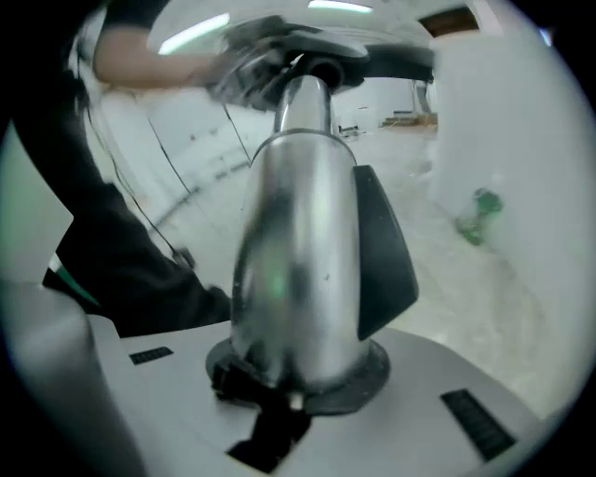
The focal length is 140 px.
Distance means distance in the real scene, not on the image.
### How far are pixel (278, 346) and pixel (284, 343) from each other?
Approximately 0.007m

### Please report the distance between the lens and pixel (313, 280).
Approximately 0.115m

### Check: pixel (278, 346) nearer than 0.23m to camera?
Yes

### From the camera, how far is pixel (266, 337)?
Approximately 0.115m

### i need the depth for pixel (284, 343)
Approximately 0.112m

### how far is it pixel (313, 280) to pixel (266, 337)
Approximately 0.071m

